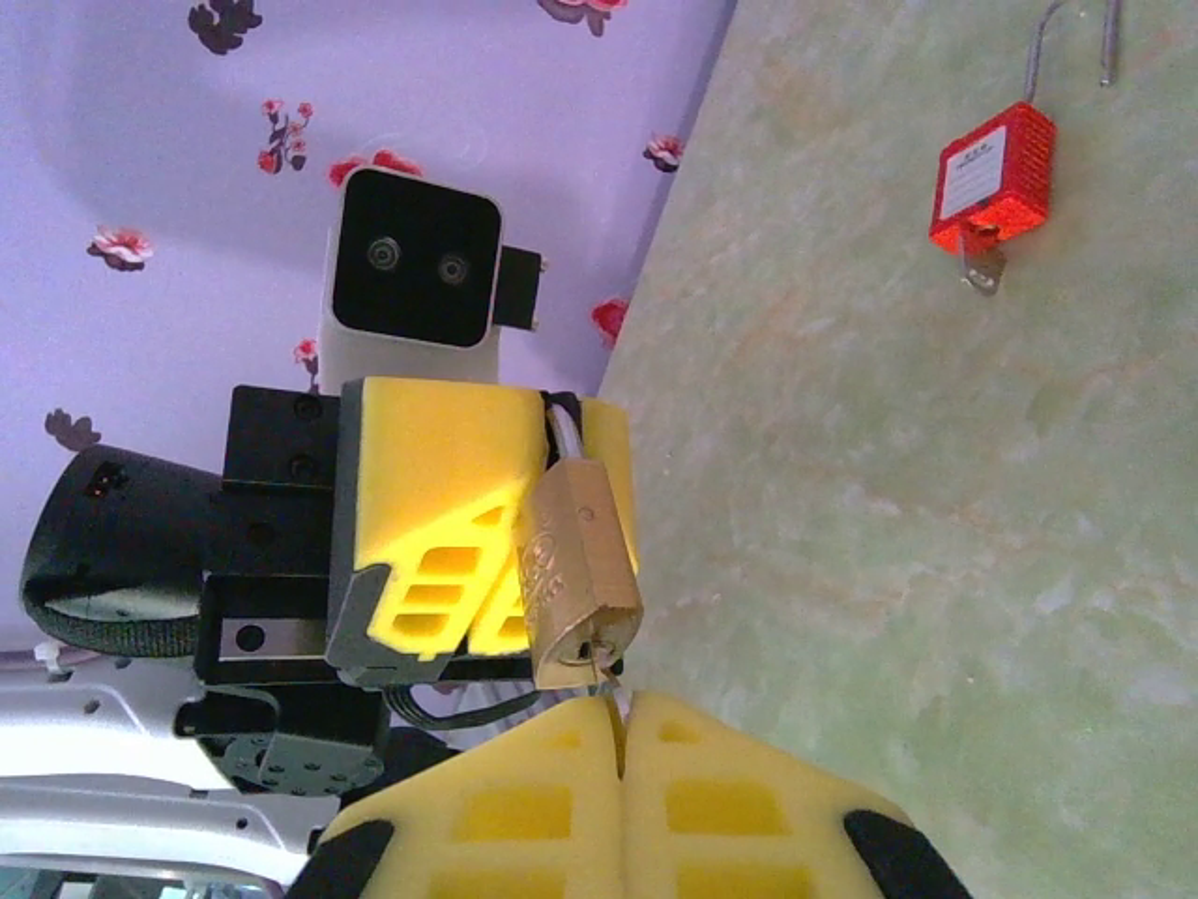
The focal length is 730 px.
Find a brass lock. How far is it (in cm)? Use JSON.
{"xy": [581, 594], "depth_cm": 9.3}
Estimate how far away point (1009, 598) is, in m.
0.238
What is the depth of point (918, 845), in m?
0.059
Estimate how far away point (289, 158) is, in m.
0.638
